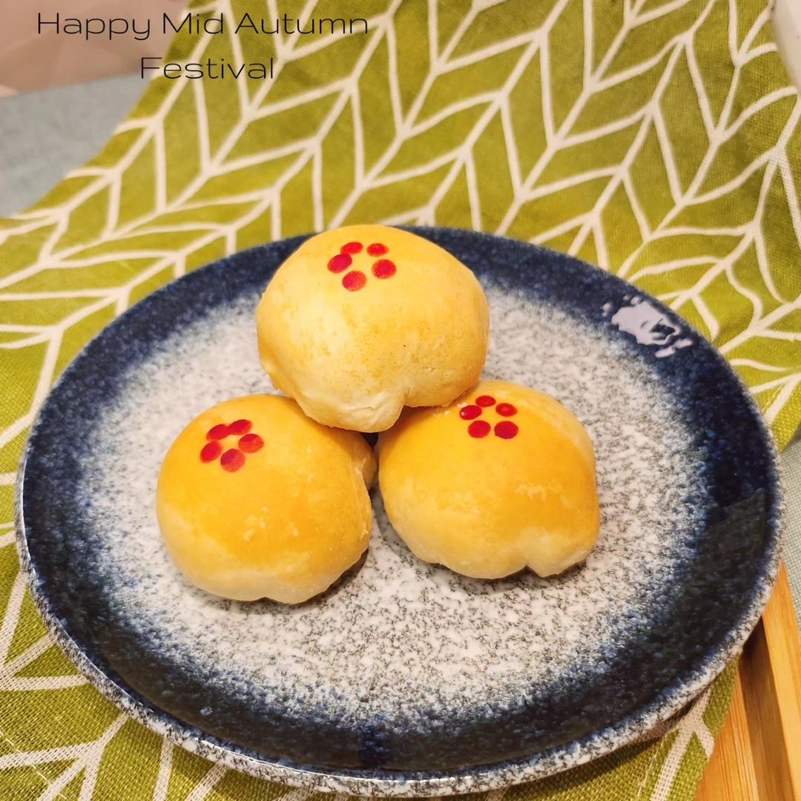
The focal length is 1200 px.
Tell me if the speckled plate rim is nearer to the camera than 70 centimeters. -> yes
Depth reading at the golden brown pastry at [371, 326], in centimetres? Tell me briefly. -> From the viewpoint of this photo, the golden brown pastry at [371, 326] is 31.7 centimeters away.
Looking at this photo, is pixel [44, 270] or pixel [324, 569] farther from where the picture was taken? Tell me briefly. -> Of pixel [44, 270] and pixel [324, 569], the one sitting further away is pixel [44, 270].
How far does pixel [710, 87] lie from the point of view of this shot, in centimetres? Tell me briefly. -> Pixel [710, 87] has a depth from the camera of 46.2 centimeters.
How far is pixel [95, 541] from me, looking through this camera, in centimetres? Tell me briefly. -> Relative to the camera, pixel [95, 541] sits at a depth of 34.4 centimeters.
